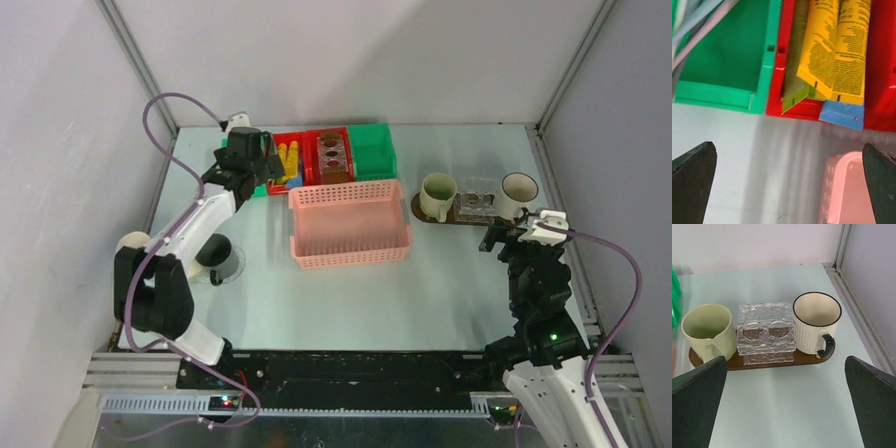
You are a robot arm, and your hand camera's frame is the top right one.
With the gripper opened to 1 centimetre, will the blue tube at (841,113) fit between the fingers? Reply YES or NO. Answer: NO
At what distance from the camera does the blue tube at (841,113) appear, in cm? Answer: 27.6
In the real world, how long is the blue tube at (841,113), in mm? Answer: 45
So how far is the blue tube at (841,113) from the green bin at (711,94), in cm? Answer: 13.2
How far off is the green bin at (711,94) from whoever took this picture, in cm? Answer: 27.2
